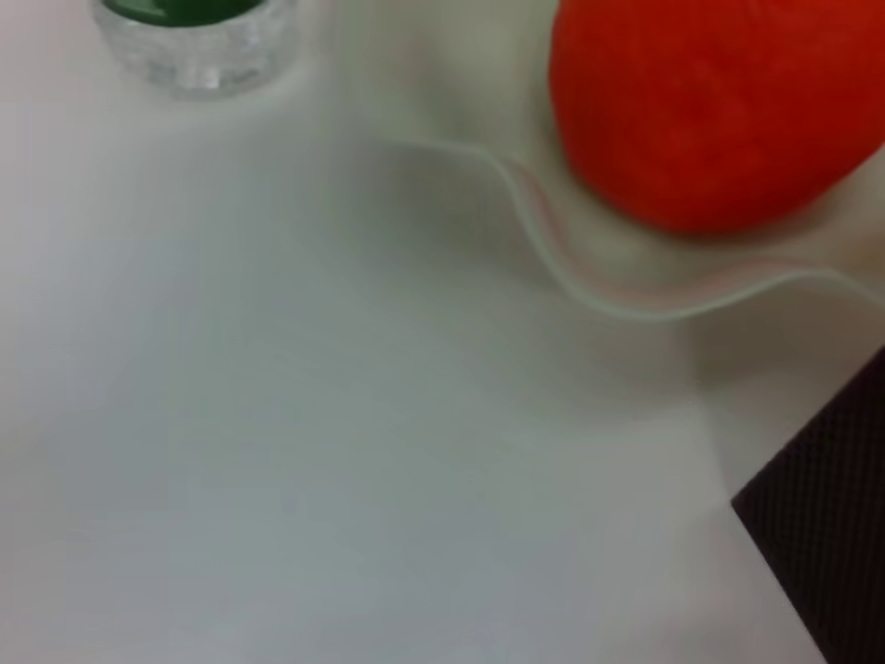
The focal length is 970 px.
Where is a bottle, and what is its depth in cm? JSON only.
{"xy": [200, 48], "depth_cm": 27.3}
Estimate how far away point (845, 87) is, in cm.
22.0
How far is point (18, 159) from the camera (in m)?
0.278
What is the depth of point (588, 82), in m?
0.244
